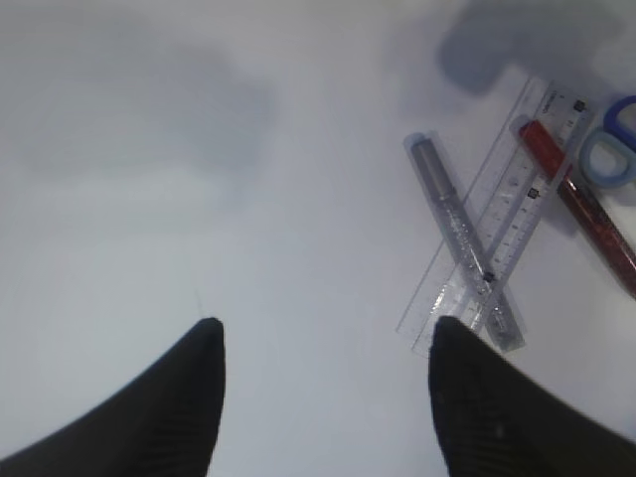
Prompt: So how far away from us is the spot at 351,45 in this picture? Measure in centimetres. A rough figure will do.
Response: 25

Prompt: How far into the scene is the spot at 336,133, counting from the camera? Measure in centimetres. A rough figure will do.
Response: 26

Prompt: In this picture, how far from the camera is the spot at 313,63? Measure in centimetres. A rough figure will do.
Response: 25

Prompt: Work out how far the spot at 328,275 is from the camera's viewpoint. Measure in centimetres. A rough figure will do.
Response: 27

